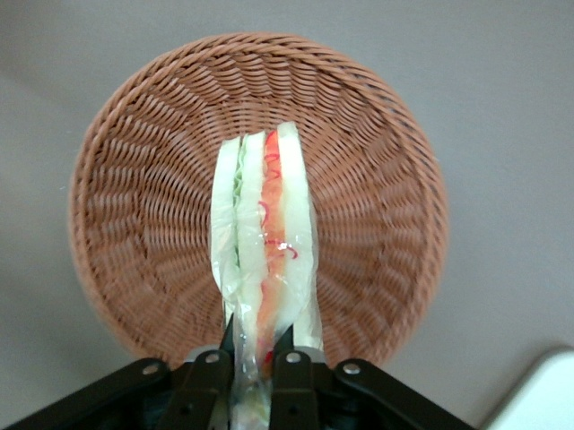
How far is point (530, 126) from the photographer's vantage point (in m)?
0.29

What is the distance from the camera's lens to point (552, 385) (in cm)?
33.0

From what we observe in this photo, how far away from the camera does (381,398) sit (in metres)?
0.10

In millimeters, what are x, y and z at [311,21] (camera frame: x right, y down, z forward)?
(19, -167, 291)

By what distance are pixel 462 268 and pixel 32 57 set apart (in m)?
0.43

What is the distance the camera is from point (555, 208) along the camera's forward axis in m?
0.30

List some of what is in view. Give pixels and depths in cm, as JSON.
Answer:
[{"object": "sandwich", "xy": [267, 243], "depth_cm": 14.6}]

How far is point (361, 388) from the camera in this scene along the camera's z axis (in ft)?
0.33

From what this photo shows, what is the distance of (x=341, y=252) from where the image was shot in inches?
11.99

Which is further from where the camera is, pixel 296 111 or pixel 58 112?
pixel 58 112

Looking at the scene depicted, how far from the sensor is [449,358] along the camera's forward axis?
13.17 inches

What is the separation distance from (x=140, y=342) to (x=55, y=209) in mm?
155

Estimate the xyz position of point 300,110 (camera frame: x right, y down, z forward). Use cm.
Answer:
(0.9, -9.0, 28.8)

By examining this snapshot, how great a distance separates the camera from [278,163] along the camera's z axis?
0.16 metres

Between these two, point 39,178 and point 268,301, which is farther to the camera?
point 39,178

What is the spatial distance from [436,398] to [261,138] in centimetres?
31.8

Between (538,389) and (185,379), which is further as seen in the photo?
(538,389)

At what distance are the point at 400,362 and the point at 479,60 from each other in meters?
0.28
